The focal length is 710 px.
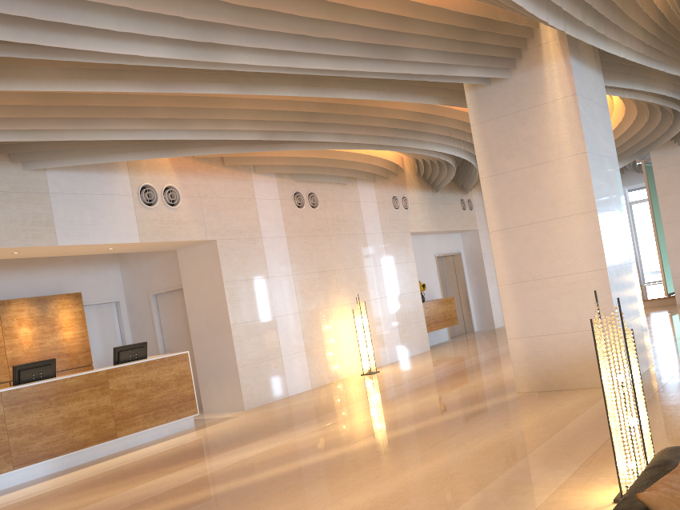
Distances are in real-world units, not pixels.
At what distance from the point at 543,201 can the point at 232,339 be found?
5166 mm

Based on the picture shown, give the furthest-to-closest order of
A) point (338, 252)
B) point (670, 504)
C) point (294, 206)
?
point (338, 252), point (294, 206), point (670, 504)

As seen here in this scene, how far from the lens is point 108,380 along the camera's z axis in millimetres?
8842

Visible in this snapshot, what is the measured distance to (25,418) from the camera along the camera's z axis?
26.0 feet

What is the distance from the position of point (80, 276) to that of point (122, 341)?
1.34 metres

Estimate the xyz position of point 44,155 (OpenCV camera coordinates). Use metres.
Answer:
(-3.43, -1.15, 8.45)

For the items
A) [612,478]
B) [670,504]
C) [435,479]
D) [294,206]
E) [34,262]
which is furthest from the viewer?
[294,206]

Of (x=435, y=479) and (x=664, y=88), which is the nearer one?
(x=435, y=479)

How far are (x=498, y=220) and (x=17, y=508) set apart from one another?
18.7ft

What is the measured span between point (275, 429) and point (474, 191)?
37.7 ft

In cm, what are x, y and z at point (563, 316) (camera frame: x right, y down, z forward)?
(245, 67, 765)

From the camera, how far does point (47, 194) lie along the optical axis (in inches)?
341

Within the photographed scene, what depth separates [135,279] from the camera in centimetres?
1219

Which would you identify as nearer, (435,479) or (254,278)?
(435,479)

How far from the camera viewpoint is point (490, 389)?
859 cm

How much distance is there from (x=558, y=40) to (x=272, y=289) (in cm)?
597

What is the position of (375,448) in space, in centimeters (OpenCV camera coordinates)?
(33, 177, 643)

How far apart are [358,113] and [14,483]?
5983mm

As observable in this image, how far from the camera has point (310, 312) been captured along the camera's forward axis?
12216 millimetres

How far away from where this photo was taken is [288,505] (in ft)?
16.5

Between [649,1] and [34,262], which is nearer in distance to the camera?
[649,1]

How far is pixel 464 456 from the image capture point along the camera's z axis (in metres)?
5.56

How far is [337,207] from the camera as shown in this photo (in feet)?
43.9
